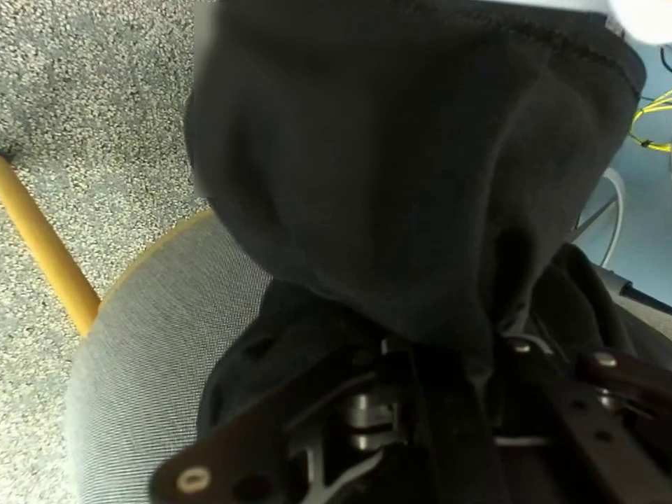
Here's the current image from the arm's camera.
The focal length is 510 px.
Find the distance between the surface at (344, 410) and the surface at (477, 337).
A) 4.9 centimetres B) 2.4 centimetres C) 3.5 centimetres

C)

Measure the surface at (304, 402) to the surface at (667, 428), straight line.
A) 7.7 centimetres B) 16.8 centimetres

A)

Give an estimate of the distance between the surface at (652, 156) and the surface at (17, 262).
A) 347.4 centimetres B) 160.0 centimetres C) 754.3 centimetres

B)

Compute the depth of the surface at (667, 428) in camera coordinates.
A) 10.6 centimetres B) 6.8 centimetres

A)

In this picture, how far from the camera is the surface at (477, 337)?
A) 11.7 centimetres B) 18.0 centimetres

A)

